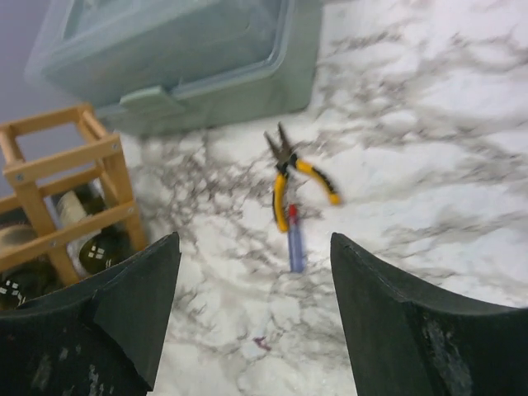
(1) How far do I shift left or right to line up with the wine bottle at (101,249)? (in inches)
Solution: 8.9 to the left
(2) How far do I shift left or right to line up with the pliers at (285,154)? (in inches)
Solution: 1.3 to the right
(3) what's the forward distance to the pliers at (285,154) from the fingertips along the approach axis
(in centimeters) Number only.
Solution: 25.2
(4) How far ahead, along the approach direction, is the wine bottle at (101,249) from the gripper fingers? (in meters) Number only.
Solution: 0.160
